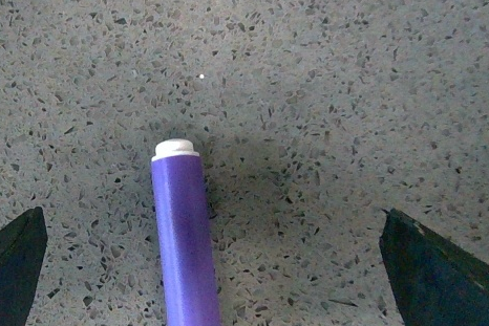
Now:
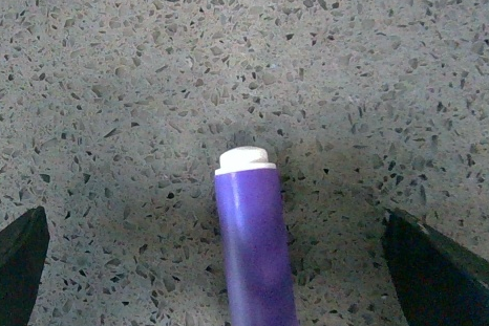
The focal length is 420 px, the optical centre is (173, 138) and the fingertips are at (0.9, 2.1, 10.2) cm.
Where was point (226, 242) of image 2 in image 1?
[159, 215]
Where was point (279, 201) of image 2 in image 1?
[203, 183]
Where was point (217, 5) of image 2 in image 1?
[158, 27]
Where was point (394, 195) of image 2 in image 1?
[295, 178]
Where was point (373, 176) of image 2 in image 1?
[278, 163]
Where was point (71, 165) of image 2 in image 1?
[37, 156]
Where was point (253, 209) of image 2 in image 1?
[181, 188]
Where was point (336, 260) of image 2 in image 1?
[249, 230]
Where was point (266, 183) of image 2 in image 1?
[191, 168]
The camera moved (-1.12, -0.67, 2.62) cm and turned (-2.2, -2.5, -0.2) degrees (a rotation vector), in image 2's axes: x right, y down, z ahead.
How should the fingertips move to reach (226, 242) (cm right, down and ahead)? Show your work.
Same point in image 1: (159, 215)
Lens distortion: small
Corrected for the turn = (159, 215) rotated by (2.2, 2.5, 0.2) degrees = (177, 198)
Shift in x = 177 − 226 = -49 px
Pixels from centre = 177 − 173 = 4 px
Depth = (focal length × move right − pixels from centre × move ahead) / shift = (420 × (-1.12) − 4 × 2.62) / (-49) = (-470.4 − 10.48) / (-49) = -480.88 / (-49) = 9.8 cm
Right of the camera = (x − centre x) × depth / focal length = (226 − 173) × 9.8 / 420 = 1.2 cm
Down from the camera = (y − centre y) × depth / focal length = (242 − 138) × 9.8 / 420 = 2.4 cm
From the fingertips = (right, down, depth) − fingertips = (1.2, 2.4, 9.8) − (0.9, 2.1, 10.2) = (0.3, 0.3, -0.4) cm
Between the fingers? yes
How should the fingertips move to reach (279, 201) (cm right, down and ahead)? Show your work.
Same point in image 1: (203, 183)
Lens distortion: small
Corrected for the turn = (203, 183) rotated by (2.2, 2.5, 0.2) degrees = (221, 167)
Shift in x = 221 − 279 = -58 px
Pixels from centre = 221 − 173 = 48 px
Depth = (focal length × move right − pixels from centre × move ahead) / shift = (420 × (-1.12) − 48 × 2.62) / (-58) = (-470.4 − 125.76) / (-58) = -596.16 / (-58) = 10.3 cm
Right of the camera = (x − centre x) × depth / focal length = (279 − 173) × 10.3 / 420 = 2.6 cm
Down from the camera = (y − centre y) × depth / focal length = (201 − 138) × 10.3 / 420 = 1.5 cm
From the fingertips = (right, down, depth) − fingertips = (2.6, 1.5, 10.3) − (0.9, 2.1, 10.2) = (1.7, -0.6, 0.1) cm
Between the fingers? yes
